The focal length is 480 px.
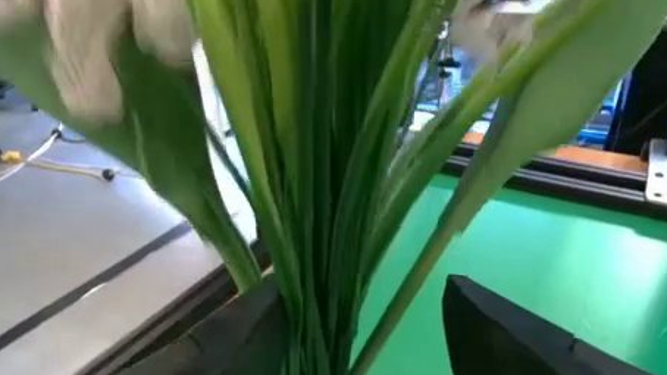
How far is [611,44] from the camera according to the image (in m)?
0.084

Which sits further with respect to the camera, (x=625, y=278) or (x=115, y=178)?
(x=115, y=178)

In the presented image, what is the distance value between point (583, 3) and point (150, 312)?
5.864ft

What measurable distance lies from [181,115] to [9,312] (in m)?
2.001

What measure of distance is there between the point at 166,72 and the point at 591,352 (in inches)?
3.23

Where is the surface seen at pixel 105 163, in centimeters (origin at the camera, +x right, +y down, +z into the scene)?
(-139.1, -14.2, 286.7)

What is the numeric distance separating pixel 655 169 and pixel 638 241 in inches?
5.59

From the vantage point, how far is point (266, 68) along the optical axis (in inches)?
3.21

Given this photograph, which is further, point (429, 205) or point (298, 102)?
point (429, 205)

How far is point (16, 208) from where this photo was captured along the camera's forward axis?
2.375 metres

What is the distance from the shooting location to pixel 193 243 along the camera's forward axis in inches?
80.91

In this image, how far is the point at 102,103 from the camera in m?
0.082

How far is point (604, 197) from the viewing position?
499mm

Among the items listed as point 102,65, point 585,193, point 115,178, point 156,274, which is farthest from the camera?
point 115,178

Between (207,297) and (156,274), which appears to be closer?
(207,297)

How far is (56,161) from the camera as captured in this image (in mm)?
2911

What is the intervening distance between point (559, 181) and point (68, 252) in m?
2.053

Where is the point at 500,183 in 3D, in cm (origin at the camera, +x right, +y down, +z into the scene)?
(3.3, -0.1, 9.4)

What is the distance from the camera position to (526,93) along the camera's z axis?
0.087m

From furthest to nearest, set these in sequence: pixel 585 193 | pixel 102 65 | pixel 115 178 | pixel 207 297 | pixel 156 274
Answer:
pixel 115 178 > pixel 156 274 > pixel 585 193 > pixel 207 297 > pixel 102 65

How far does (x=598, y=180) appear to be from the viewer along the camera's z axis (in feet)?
1.756

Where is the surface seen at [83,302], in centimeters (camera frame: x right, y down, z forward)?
(-92.7, 42.3, 171.1)

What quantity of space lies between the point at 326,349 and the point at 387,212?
34 mm
